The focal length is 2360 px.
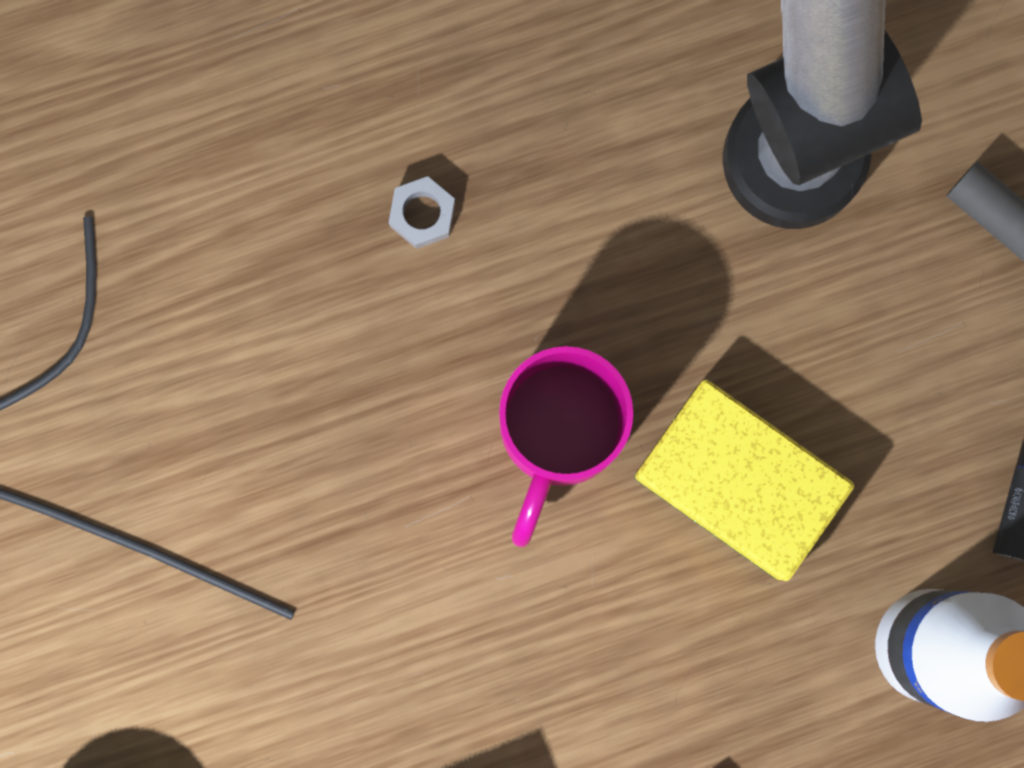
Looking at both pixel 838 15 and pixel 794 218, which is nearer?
pixel 838 15

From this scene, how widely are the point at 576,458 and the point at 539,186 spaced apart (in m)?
0.15

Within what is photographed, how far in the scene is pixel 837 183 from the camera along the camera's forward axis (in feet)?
4.03

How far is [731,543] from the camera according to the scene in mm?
1215

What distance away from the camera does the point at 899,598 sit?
1.25 metres

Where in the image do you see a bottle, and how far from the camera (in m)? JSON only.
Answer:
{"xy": [955, 652], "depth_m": 1.078}

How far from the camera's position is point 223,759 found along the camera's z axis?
124.1 centimetres

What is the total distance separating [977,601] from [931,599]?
0.06m

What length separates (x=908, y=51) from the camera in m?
1.27

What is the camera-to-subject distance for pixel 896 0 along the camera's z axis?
127.0cm

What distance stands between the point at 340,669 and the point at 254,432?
0.13m

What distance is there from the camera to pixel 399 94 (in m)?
1.27

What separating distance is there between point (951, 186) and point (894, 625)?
0.791 feet

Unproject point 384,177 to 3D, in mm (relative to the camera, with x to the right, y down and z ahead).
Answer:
(-68, -111, 1263)

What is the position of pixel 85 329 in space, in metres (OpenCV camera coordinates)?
(-0.227, -0.029, 1.252)

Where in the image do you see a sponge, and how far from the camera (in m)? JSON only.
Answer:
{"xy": [744, 481], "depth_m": 1.215}

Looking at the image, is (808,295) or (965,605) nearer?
(965,605)

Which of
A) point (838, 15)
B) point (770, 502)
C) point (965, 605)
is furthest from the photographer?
point (770, 502)

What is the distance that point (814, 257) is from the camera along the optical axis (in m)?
1.26
